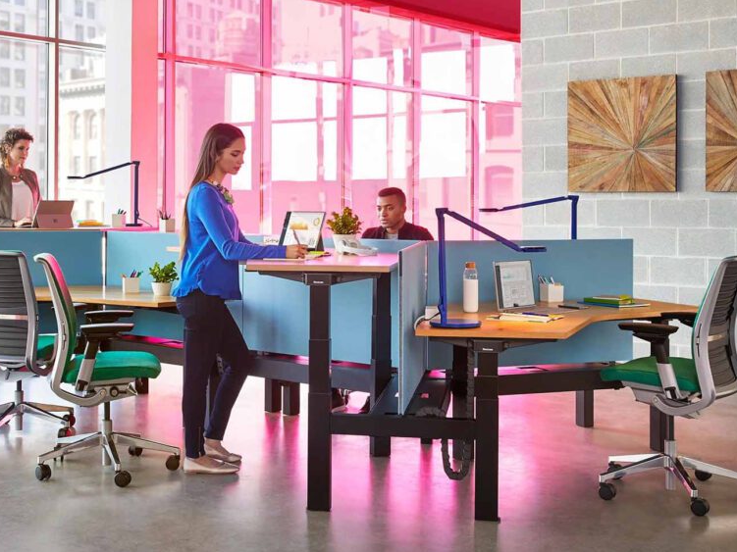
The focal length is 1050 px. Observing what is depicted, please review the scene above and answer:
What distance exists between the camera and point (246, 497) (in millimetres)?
4292

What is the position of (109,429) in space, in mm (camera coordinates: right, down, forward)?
(-1166, 694, 4694)

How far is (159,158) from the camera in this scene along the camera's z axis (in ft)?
31.8

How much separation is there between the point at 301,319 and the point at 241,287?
0.44 meters

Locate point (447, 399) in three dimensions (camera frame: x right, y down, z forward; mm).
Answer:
(341, 531, 4507)

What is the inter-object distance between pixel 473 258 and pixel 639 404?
1.87 m

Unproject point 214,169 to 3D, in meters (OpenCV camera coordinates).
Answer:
(-0.67, -0.47, 4.55)

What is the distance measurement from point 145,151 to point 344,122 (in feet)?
9.52

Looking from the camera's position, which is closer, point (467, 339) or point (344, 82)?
point (467, 339)

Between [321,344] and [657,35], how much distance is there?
13.8ft

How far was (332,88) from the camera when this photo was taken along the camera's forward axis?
38.0 ft

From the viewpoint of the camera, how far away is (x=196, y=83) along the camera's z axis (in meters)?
10.0

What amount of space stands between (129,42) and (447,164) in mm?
5153

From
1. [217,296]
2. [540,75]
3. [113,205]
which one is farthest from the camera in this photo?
[113,205]

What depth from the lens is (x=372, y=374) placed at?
4.90 meters

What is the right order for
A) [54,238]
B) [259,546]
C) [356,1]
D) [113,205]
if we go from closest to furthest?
[259,546] < [54,238] < [113,205] < [356,1]

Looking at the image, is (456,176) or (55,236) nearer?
(55,236)

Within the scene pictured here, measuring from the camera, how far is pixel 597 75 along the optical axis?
7441 mm

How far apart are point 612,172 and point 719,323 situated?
10.4 ft

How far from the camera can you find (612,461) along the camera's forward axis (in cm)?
456

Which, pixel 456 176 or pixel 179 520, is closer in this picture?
pixel 179 520

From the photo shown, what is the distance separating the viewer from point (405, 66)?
12.5 meters

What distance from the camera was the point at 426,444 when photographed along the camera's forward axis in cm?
525
